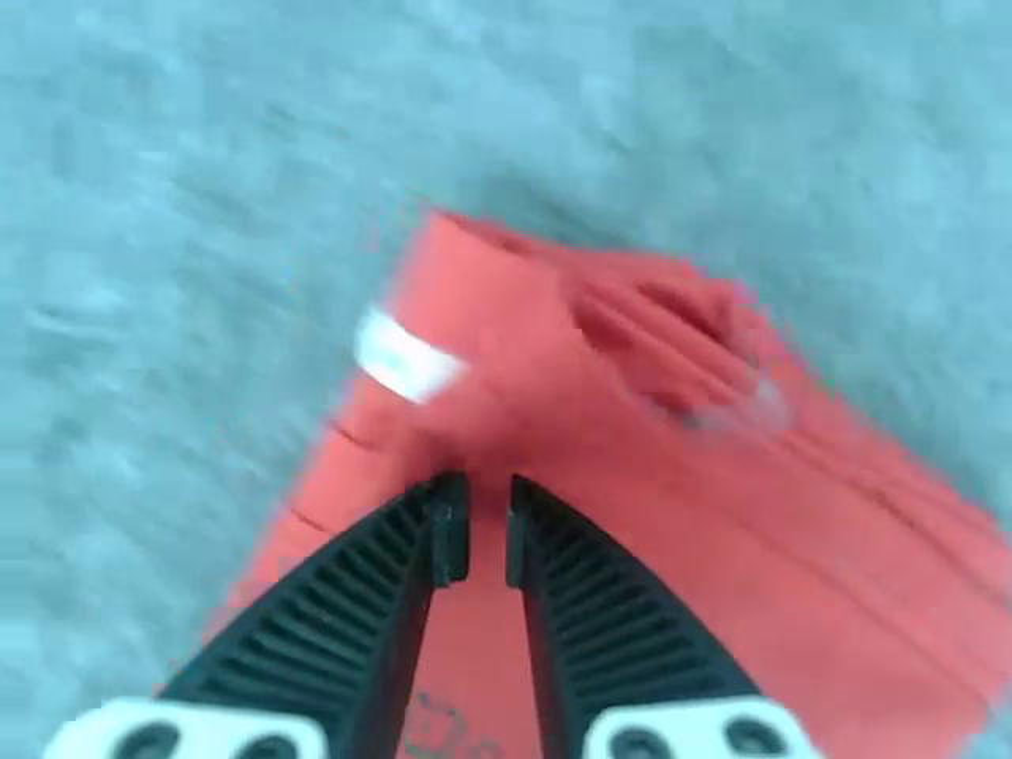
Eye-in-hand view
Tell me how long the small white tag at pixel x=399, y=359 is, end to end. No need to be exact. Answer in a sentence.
It's 2 centimetres long.
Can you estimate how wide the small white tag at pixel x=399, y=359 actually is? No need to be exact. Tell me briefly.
Something like 1 centimetre.
